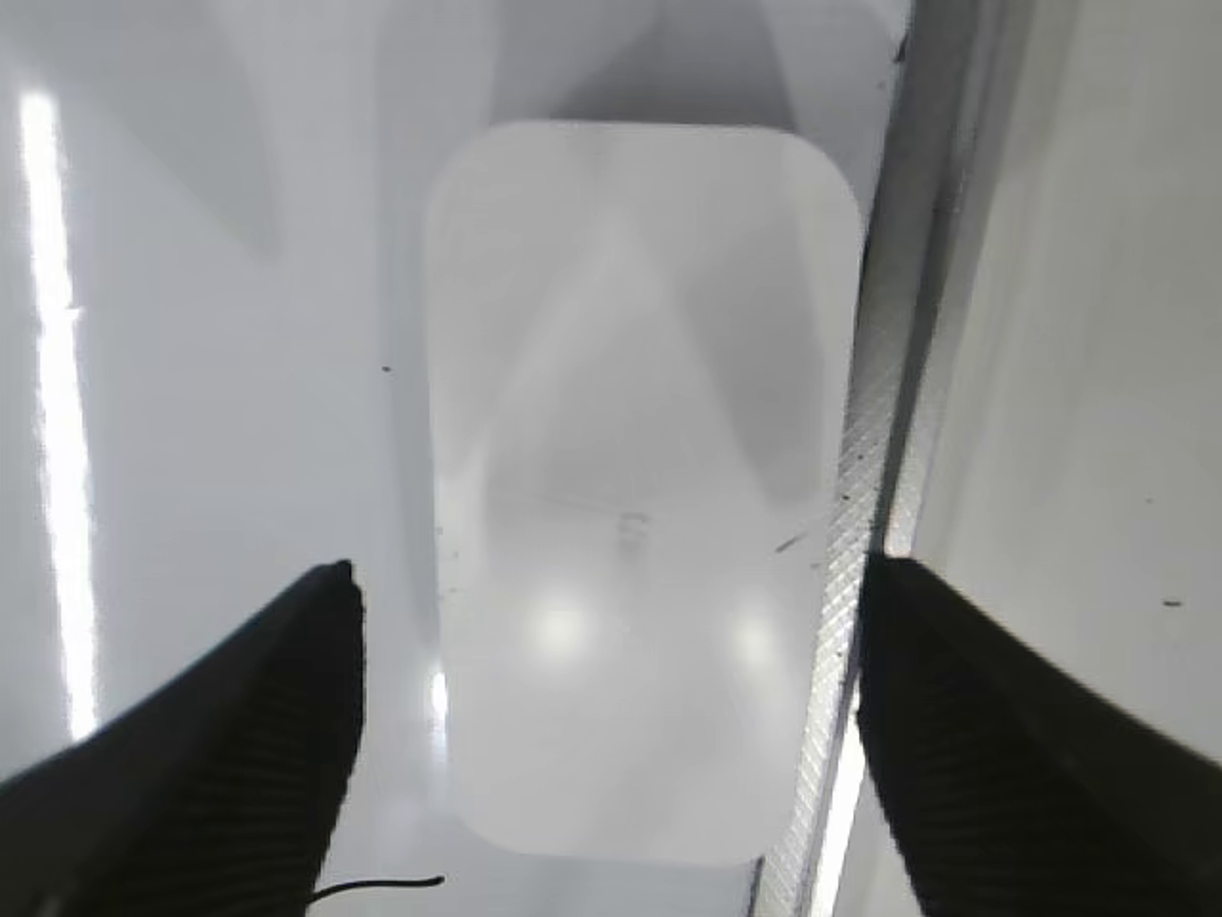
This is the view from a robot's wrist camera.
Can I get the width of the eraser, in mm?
58
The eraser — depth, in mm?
136
